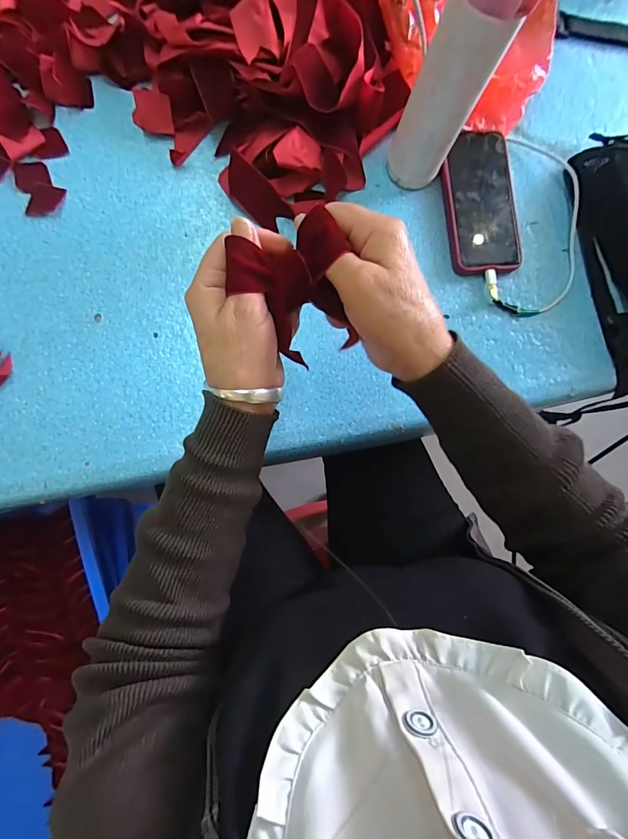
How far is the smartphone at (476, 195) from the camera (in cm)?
44.3
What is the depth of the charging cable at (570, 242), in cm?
45.0
